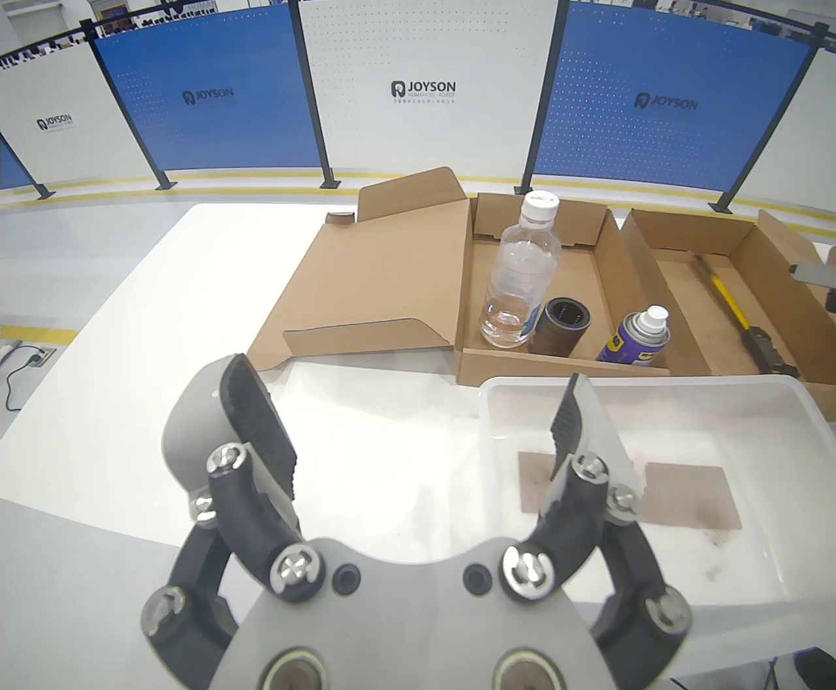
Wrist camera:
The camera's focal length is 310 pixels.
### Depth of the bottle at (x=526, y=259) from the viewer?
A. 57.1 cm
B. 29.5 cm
B

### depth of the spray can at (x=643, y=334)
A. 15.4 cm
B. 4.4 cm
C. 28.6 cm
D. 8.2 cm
C

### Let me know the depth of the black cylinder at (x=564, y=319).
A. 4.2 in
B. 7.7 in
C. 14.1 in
C

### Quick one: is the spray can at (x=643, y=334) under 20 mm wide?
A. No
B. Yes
A

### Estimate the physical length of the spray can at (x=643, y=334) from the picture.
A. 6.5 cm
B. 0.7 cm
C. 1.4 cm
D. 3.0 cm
A

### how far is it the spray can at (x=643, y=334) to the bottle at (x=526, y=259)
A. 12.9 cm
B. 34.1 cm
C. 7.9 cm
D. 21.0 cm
A

